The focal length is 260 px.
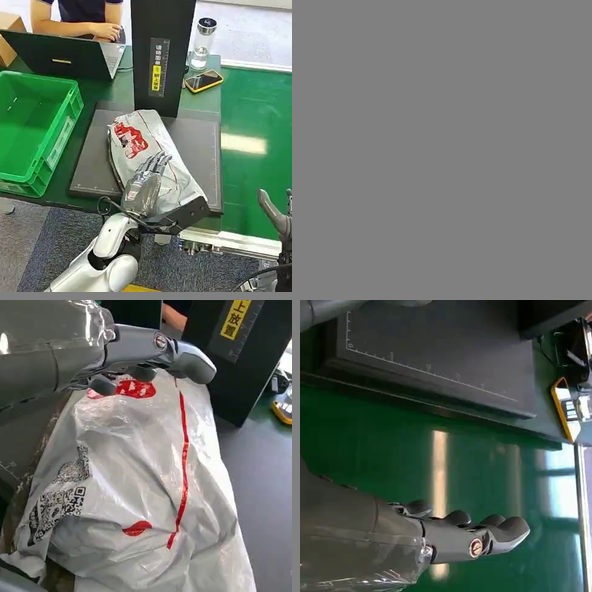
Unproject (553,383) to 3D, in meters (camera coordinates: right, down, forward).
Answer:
(0.269, -0.155, 0.640)

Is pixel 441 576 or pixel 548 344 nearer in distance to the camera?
pixel 441 576

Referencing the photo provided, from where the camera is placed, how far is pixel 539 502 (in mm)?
618

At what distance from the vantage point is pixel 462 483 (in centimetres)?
45.9

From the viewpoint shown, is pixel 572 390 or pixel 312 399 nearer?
pixel 312 399

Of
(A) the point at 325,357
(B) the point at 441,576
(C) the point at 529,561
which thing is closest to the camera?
(A) the point at 325,357

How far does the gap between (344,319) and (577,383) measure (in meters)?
0.614

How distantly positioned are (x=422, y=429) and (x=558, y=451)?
459mm

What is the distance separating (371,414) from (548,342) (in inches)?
20.16

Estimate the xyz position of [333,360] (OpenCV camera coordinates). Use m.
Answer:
(-0.108, -0.083, 0.259)

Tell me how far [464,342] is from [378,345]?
144 millimetres

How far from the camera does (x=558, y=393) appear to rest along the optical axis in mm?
626

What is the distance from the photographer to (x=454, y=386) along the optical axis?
14.02 inches

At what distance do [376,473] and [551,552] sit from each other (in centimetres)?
49.9

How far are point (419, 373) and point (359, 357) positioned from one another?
0.242 ft

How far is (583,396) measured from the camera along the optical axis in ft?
2.292

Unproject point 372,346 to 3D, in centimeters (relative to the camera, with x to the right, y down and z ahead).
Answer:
(-7.7, -10.5, 28.2)

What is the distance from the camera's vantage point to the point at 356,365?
27.2 centimetres

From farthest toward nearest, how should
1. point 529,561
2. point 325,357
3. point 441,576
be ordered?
point 529,561
point 441,576
point 325,357

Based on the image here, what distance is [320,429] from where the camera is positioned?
0.317m

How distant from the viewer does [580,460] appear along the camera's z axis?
768mm

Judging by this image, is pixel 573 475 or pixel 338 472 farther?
pixel 573 475

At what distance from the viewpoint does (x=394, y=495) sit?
0.371 m
